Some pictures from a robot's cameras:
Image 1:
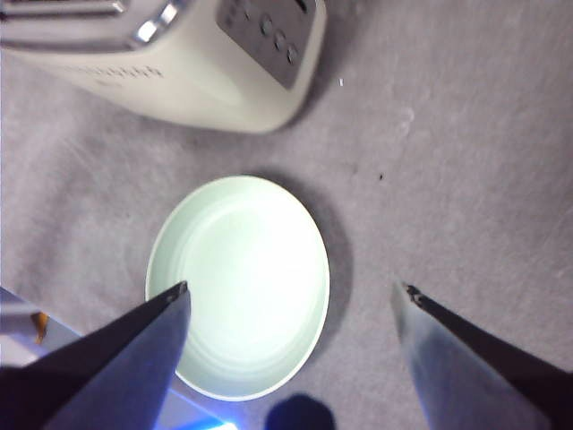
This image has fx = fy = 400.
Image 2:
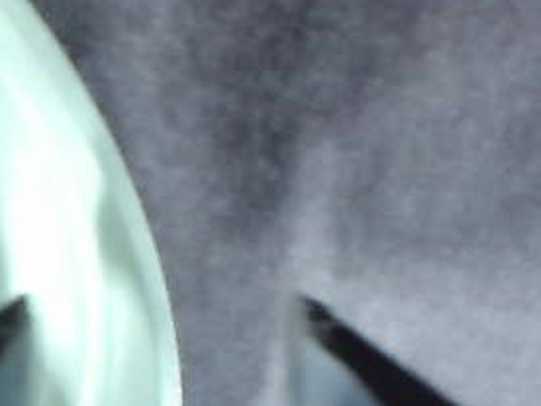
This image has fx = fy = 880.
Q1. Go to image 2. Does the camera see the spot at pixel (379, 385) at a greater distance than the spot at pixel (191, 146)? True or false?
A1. false

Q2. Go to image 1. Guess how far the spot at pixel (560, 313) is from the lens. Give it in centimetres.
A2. 27.5cm

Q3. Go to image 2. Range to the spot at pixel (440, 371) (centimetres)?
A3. 15.5cm

